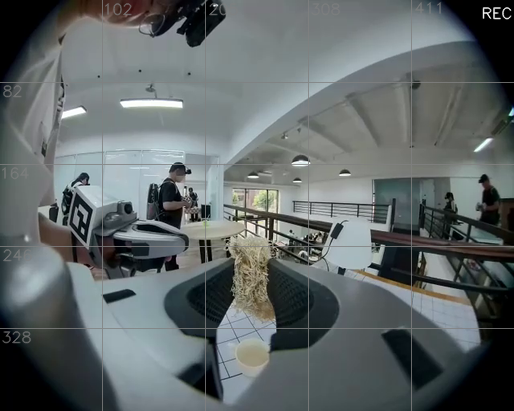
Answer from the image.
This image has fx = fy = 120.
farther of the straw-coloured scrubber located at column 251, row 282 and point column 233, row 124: point column 233, row 124
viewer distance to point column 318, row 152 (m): 4.80
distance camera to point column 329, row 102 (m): 0.87
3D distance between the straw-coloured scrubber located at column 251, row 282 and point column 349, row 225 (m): 0.45
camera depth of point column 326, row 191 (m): 5.63
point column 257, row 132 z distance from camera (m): 1.73
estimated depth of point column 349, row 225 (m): 0.38
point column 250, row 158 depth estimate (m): 5.54
